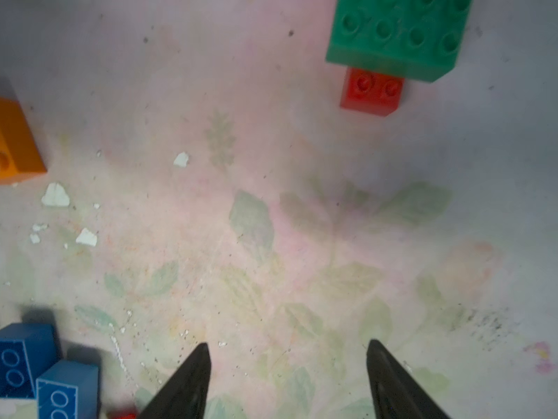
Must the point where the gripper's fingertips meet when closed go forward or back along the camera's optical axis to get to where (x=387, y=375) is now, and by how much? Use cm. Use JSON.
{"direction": "back", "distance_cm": 2.1}

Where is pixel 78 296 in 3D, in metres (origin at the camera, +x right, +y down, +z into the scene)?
(-0.161, 0.065, 0.189)

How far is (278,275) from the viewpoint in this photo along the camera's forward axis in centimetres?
17.8

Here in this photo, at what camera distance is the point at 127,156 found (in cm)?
17.1

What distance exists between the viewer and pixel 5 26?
16.3cm

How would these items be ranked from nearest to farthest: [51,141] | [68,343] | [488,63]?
[488,63] < [51,141] < [68,343]

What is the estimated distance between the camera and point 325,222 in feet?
0.561

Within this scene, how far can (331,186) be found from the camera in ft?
0.548

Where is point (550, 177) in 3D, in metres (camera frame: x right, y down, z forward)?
(0.185, -0.020, 0.158)

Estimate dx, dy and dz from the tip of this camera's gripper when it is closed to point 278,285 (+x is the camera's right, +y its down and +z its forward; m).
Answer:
(-0.002, 0.001, 0.086)

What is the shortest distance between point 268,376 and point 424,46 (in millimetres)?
231

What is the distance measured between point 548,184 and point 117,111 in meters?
0.301

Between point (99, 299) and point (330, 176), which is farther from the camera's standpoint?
point (99, 299)

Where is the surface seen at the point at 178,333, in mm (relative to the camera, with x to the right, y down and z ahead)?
(-82, 94, 189)

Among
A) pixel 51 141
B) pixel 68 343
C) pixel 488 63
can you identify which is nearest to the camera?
pixel 488 63

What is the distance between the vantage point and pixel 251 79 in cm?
16.0

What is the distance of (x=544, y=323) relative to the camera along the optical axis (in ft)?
0.568

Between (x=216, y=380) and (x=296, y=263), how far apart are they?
117 millimetres

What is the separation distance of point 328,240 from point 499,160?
0.412 feet

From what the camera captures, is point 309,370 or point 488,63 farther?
point 309,370

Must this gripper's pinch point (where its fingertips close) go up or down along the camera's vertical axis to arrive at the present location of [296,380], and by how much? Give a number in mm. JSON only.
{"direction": "down", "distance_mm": 78}

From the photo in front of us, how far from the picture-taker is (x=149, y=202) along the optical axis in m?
0.175

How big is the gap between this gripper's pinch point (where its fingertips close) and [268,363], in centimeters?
11.6

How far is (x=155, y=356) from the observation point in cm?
19.3

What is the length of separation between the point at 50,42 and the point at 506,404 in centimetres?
42.4

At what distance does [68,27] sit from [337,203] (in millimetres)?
211

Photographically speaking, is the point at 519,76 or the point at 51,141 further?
the point at 51,141
